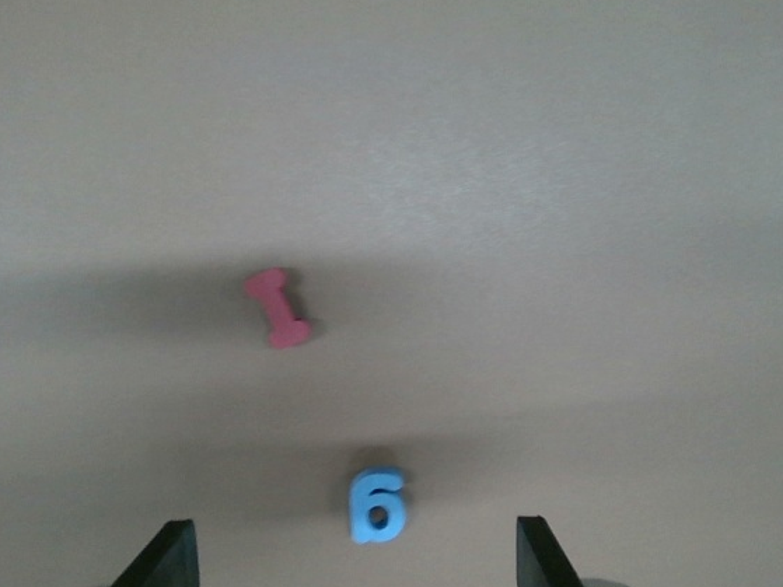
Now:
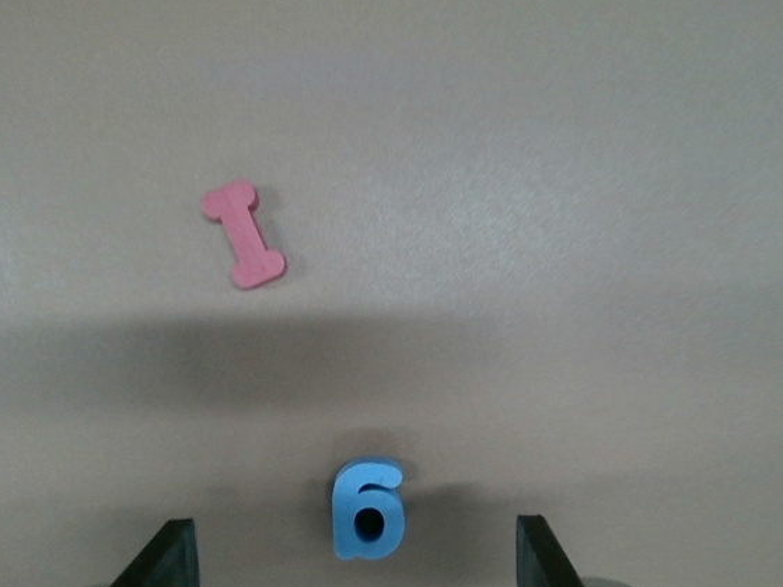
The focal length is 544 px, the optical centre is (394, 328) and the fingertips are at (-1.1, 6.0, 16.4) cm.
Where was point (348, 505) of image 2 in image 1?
[361, 505]
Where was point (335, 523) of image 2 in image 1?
[351, 517]
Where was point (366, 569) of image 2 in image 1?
[376, 548]
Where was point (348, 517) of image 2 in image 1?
[361, 513]
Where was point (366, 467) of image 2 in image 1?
[375, 476]
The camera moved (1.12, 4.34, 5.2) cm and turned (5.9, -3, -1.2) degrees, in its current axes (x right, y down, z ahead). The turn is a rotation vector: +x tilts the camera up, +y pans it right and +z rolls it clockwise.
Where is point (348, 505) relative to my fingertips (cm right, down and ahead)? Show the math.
Same point in image 1: (361, 505)
Lens distortion: small
Without the rotation = (361, 505) rotated by (-5.9, 3, 1.2) degrees = (384, 568)
Disparity in y = 568 - 505 = 63 px
Pixels from centre = 568 - 328 = 240 px
Depth = (focal length · move down - pixels from centre · move ahead) / disparity = (544 · 4.34 - 240 · 5.2) / 63 = (2360.96 - 1248) / 63 = 1112.96 / 63 = 17.7 cm
Right of the camera = (x - centre x) · depth / focal length = (348 - 394) · 17.7 / 544 = -1.5 cm
Down from the camera = (y - centre y) · depth / focal length = (505 - 328) · 17.7 / 544 = 5.8 cm
From the fingertips = (right, down, depth) - fingertips = (-1.5, 5.8, 17.7) - (-1.1, 6.0, 16.4) = (-0.4, -0.2, 1.3) cm
Would closing now pinch that exact spot? maybe
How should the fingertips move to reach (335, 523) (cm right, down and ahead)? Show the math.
Same point in image 1: (351, 517)
Lens distortion: small
Without the rotation = (351, 517) rotated by (-5.9, 3, 1.2) degrees = (374, 581)
Disparity in y = 581 - 523 = 58 px
Pixels from centre = 581 - 328 = 253 px
Depth = (focal length · move down - pixels from centre · move ahead) / disparity = (544 · 4.34 - 253 · 5.2) / 58 = (2360.96 - 1315.6) / 58 = 1045.36 / 58 = 18.0 cm
Right of the camera = (x - centre x) · depth / focal length = (335 - 394) · 18.0 / 544 = -2.0 cm
Down from the camera = (y - centre y) · depth / focal length = (523 - 328) · 18.0 / 544 = 6.5 cm
From the fingertips = (right, down, depth) - fingertips = (-2.0, 6.5, 18.0) - (-1.1, 6.0, 16.4) = (-0.9, 0.5, 1.6) cm
Would closing now pinch that exact spot? maybe
